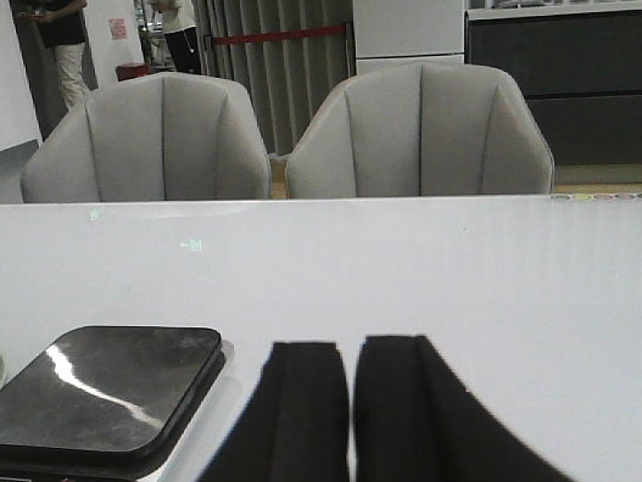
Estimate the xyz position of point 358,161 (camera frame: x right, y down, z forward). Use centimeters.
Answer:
(7.4, -15.6, 116.6)

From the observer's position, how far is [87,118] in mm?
1232

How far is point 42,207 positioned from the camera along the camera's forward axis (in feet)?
3.229

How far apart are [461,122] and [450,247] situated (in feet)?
1.617

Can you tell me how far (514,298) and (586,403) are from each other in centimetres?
16.1

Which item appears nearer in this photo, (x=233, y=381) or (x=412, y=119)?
(x=233, y=381)

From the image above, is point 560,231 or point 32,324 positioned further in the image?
point 560,231

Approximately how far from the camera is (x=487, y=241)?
2.314 ft

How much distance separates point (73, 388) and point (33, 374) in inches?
1.68

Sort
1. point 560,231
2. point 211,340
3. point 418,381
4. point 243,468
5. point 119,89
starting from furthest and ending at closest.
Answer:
1. point 119,89
2. point 560,231
3. point 211,340
4. point 418,381
5. point 243,468

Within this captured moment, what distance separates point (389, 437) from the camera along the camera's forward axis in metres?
0.093

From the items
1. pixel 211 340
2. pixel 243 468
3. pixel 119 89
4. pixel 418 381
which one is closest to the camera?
pixel 243 468

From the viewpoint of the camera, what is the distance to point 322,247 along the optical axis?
728mm

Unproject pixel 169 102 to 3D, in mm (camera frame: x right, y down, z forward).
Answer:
(-314, -288, 1252)

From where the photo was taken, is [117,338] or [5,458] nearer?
[5,458]

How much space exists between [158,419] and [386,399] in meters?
0.314

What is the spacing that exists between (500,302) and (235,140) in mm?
720

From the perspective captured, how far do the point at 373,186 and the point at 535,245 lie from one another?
0.521 metres

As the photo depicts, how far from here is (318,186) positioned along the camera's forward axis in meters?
1.136

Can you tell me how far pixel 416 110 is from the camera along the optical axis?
116.4 centimetres

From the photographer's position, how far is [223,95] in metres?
1.209

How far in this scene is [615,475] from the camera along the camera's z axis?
35.9 cm

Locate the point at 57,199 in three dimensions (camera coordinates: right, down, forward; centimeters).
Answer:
(-51.6, -8.3, 119.6)
